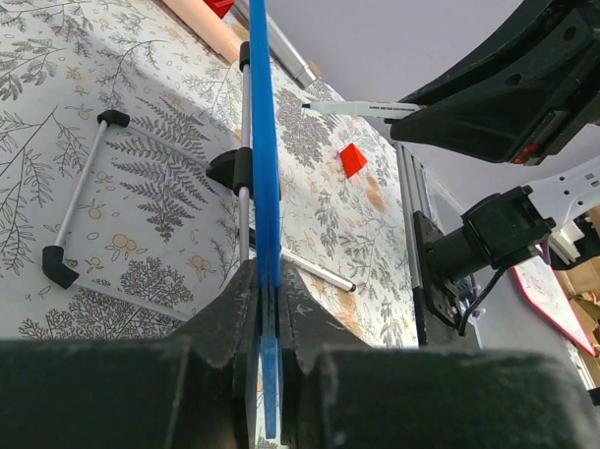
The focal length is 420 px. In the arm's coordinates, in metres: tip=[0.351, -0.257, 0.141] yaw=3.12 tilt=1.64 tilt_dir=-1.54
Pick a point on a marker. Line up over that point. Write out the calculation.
Marker: at (365, 109)
Going straight down, the gripper lands at: (111, 391)
Offset right in the picture: about 0.066 m
Offset up in the picture: about 0.153 m
Picture right, in the arm's axes = (cos(yaw), sin(yaw)) = (cos(3.12), sin(3.12)) = (-1.000, 0.022)
Picture up, in the arm's axes = (-sin(yaw), cos(yaw)) = (-0.022, -1.000)
Move = offset right * picture right + offset up * picture up = 0.066 * (-1.000, 0.022) + 0.153 * (-0.022, -1.000) = (-0.069, -0.152) m
New position = tip + move = (0.351, -0.257) + (-0.069, -0.152) = (0.282, -0.409) m
Distance to move = sqrt((-0.069)^2 + (-0.152)^2) = 0.167 m
Lined up to begin with (within 0.02 m)? 0.167 >= 0.02, so no
